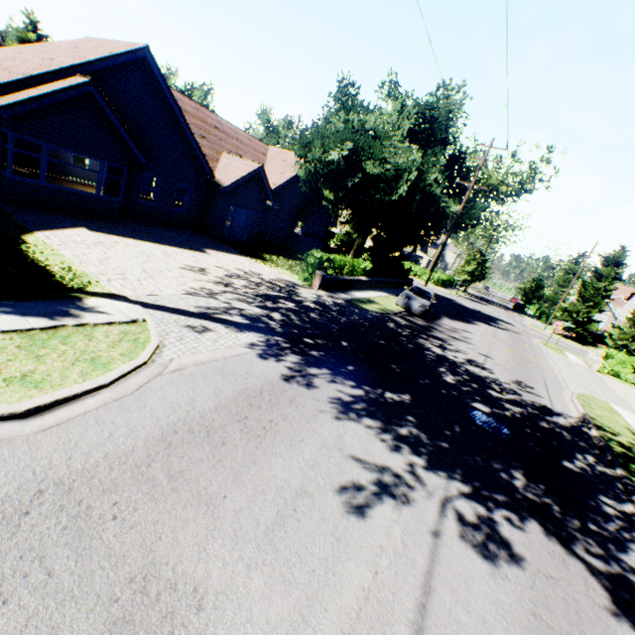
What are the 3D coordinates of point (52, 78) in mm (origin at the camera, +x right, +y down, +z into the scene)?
(-10221, -9189, 12227)

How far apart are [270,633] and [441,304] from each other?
98.2 ft

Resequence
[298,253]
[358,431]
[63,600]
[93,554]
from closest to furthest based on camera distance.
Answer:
[63,600] < [93,554] < [358,431] < [298,253]

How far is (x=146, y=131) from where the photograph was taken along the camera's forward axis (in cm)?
1602

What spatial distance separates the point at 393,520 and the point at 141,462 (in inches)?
138

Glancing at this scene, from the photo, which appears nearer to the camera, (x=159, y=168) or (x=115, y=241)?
(x=115, y=241)

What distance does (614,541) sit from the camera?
5852 millimetres

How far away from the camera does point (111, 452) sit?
400 cm

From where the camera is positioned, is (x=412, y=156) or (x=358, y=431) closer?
(x=358, y=431)

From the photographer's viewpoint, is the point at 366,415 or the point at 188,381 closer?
the point at 188,381

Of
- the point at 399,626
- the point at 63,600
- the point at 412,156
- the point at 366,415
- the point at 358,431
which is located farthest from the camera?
the point at 412,156

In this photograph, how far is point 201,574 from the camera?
10.2ft

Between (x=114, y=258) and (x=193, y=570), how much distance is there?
407 inches

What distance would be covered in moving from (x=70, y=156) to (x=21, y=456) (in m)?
26.3

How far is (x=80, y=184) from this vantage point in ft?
73.2

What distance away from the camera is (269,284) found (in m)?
14.5

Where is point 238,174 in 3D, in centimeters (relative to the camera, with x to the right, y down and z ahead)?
(-500, -908, 2011)

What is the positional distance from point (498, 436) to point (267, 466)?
654cm

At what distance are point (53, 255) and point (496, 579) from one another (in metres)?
12.3

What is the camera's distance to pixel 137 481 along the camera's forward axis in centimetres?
377

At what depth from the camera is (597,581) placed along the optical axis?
4793mm

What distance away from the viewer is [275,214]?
2652 cm

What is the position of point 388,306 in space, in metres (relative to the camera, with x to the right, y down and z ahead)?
(4.27, -0.69, 19.12)
